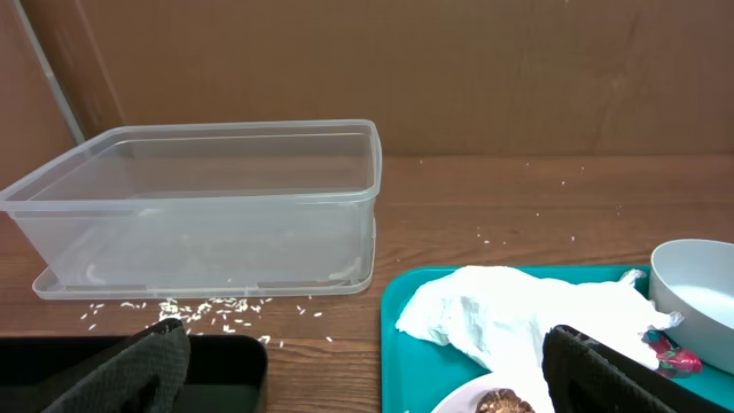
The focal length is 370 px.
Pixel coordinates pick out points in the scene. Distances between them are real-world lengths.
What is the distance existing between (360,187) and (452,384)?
0.26 meters

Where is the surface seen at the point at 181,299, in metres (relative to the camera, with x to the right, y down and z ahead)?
(-0.169, 0.083, 0.334)

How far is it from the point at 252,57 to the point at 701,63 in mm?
643

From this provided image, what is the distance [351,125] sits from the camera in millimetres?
422

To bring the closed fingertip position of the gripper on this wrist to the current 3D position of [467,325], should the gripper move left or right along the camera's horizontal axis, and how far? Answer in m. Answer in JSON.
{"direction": "right", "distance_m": 0.072}

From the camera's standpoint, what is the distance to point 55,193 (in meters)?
0.34

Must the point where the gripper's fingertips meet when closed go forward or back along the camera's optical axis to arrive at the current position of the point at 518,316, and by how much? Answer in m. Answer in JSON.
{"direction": "forward", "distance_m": 0.162}

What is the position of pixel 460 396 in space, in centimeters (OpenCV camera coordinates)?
(5.5, 11.5, 22.5)

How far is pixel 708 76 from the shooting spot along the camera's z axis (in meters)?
0.53

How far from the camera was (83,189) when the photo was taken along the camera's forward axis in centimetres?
37.4

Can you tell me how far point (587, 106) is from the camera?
1.828ft

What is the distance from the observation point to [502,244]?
15.73 inches

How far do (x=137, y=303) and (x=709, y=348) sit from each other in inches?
17.65

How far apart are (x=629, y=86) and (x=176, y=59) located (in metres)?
0.68

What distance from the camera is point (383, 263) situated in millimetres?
379

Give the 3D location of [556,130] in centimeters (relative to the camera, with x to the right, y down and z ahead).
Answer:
(29.4, -12.1, 58.0)

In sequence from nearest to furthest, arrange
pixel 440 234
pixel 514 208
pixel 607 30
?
pixel 440 234 → pixel 514 208 → pixel 607 30

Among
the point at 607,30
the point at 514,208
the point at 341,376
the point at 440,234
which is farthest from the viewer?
the point at 607,30

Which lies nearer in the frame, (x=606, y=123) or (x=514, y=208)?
(x=514, y=208)

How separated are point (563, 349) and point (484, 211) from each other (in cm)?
38.5

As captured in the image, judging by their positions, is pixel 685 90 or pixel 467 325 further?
pixel 685 90

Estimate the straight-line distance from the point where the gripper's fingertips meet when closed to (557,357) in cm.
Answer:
4.7

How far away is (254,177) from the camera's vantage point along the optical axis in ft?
1.52

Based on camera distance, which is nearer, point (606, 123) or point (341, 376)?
point (341, 376)

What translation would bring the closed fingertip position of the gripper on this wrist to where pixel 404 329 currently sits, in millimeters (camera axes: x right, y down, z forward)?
(29, 63, 201)

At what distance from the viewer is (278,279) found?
0.34 metres

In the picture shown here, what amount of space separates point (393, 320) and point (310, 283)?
87 millimetres
